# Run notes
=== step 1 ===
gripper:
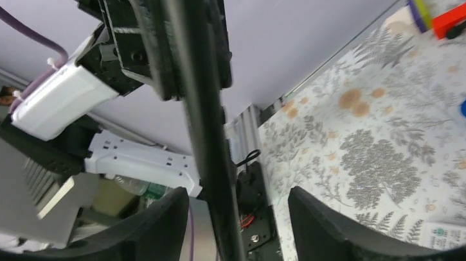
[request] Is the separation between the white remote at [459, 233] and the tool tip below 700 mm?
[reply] Yes.
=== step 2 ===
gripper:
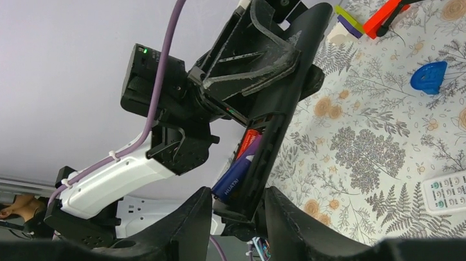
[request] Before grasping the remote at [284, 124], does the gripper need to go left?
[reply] No.
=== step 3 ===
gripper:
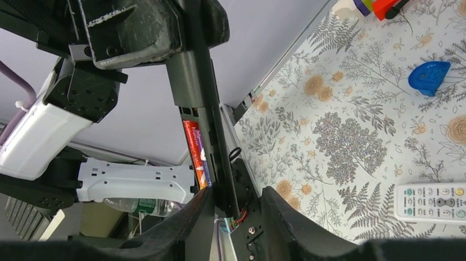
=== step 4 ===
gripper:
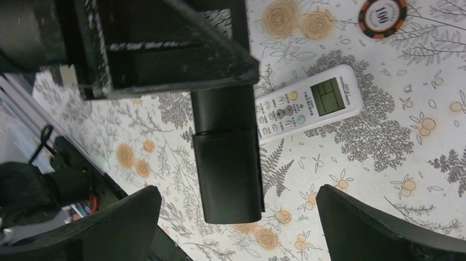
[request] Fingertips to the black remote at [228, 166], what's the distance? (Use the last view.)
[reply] 30 mm.
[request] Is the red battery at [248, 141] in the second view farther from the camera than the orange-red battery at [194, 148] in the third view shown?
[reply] Yes.
